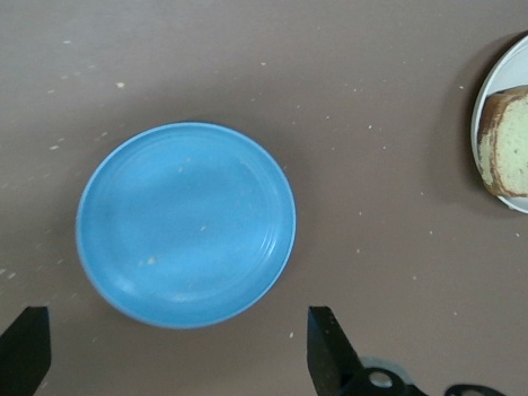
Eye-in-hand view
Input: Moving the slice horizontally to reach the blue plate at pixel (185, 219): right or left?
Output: left
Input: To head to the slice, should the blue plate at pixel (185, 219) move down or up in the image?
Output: up
